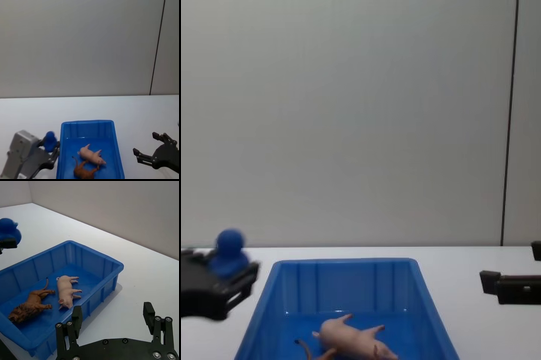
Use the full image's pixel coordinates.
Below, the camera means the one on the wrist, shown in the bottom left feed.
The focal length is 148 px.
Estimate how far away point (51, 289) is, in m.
0.35
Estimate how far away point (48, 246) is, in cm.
51.1
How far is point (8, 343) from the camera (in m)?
0.25
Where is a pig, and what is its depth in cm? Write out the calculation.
Location: (66, 290)
Opposite edges: (58, 292), (81, 290)
Size in the image = sqrt((81 - 58)^2 + (292 - 290)^2) = 23 px
Actual size: about 5.2 cm
Distance = focal length * actual size / size in the image = 148 * 5.2 / 23 = 33.5 cm
